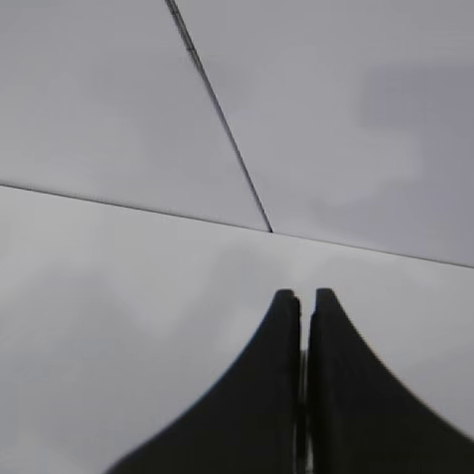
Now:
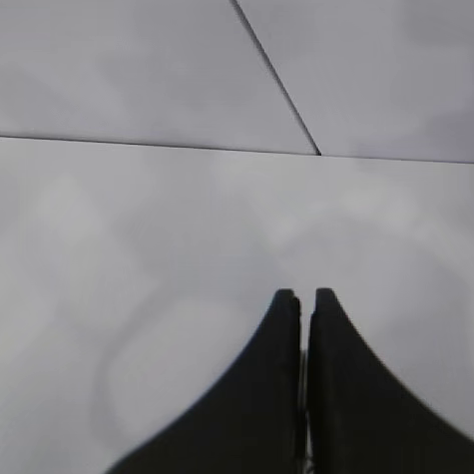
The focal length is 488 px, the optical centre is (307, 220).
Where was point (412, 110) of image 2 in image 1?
[353, 207]
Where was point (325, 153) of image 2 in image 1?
[277, 231]
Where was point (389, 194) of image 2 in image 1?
[329, 273]
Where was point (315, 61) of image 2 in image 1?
[279, 160]
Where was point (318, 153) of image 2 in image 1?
[270, 230]
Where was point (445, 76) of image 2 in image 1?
[381, 186]
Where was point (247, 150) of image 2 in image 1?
[206, 220]
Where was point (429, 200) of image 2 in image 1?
[362, 281]
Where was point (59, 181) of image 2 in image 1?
[17, 228]
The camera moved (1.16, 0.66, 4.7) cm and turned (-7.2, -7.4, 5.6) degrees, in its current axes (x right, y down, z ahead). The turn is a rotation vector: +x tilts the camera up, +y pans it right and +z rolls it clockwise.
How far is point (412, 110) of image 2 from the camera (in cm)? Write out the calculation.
Same point in image 1: (353, 207)
Lens distortion: small
Without the rotation = (353, 207) rotated by (7.2, 7.4, -5.6) degrees = (414, 136)
Shift in y = 136 − 110 = 26 px
Pixels from centre = 136 − 220 = -84 px
Depth = (focal length × move down − pixels from centre × move ahead) ÷ shift = (488 × 0.66 − (-84) × 4.7) ÷ 26 = (322.08 − (-394.8)) ÷ 26 = 716.88 ÷ 26 = 27.6 cm
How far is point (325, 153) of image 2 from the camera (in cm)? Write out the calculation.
Same point in image 1: (277, 231)
Lens distortion: small
Without the rotation = (277, 231) rotated by (7.2, 7.4, -5.6) degrees = (338, 169)
Shift in y = 169 − 153 = 16 px
Pixels from centre = 169 − 220 = -51 px
Depth = (focal length × move down − pixels from centre × move ahead) ÷ shift = (488 × 0.66 − (-51) × 4.7) ÷ 16 = (322.08 − (-239.7)) ÷ 16 = 561.78 ÷ 16 = 35.1 cm
